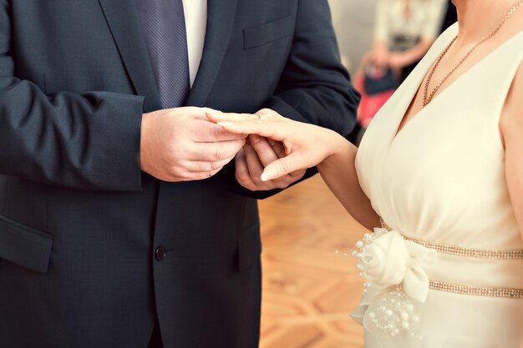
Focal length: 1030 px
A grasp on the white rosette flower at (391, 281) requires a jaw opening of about 0.09 m.
